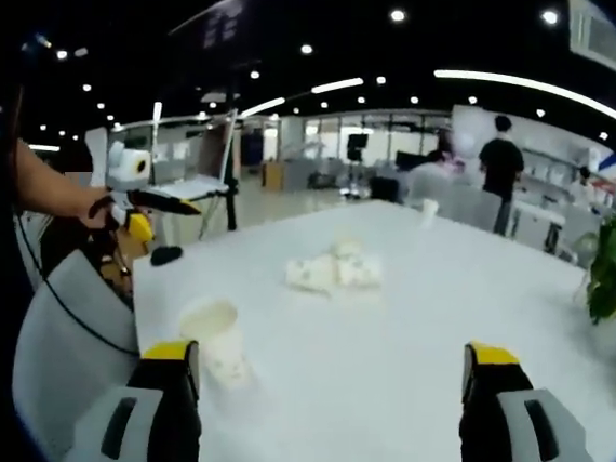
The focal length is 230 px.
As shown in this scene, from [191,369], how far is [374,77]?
16.419 feet

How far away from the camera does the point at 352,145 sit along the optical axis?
4.70 m

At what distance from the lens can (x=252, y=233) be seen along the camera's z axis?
73.2 centimetres

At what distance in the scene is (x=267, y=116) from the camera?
5.88 meters

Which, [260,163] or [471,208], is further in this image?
[260,163]

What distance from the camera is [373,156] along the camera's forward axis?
17.374 ft

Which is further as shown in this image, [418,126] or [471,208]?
[418,126]

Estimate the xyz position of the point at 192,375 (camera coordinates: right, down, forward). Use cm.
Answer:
(-5.2, 6.1, 7.6)

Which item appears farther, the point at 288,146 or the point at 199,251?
the point at 288,146

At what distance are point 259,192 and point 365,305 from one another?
5256mm

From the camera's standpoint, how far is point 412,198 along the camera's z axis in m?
2.10

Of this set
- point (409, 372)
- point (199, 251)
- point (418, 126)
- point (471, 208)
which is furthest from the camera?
point (418, 126)

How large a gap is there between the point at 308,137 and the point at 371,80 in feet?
7.11

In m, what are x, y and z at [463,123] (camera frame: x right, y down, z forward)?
(3.162, -2.323, 3.605)

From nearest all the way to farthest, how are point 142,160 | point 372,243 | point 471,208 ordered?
point 142,160
point 372,243
point 471,208

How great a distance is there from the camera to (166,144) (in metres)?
4.63

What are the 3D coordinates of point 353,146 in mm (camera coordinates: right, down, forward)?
(968, -1848, 4686)

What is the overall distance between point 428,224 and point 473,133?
433.7cm

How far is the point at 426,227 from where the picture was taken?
0.82m

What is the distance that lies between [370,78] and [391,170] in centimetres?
203.9

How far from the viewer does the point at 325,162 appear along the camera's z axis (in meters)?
5.30

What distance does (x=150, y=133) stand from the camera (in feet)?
14.14

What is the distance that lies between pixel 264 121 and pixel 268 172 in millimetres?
1445
